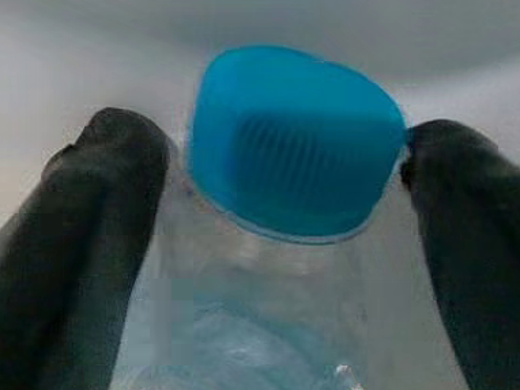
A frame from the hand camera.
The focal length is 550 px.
Input: Do you know how wide the blue cap is? Answer in a sentence.
Output: A grasp on the blue cap requires a jaw opening of about 3.4 centimetres.
Input: camera to the blue cap distance pls
Answer in a sentence.
Output: Judging by eye, the blue cap is 8.9 centimetres from the camera.
